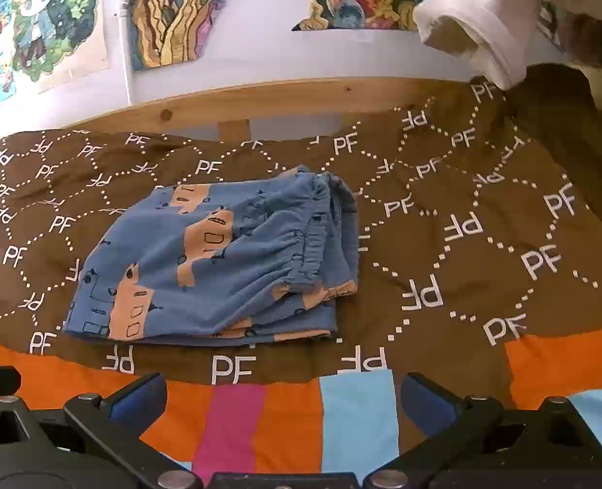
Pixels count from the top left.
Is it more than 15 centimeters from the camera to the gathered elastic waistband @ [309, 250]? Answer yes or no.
yes

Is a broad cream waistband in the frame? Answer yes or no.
no

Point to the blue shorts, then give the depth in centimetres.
[217, 259], 27 centimeters

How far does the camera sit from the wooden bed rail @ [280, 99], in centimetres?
around 51 centimeters

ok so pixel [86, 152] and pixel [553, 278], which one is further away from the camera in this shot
pixel [86, 152]

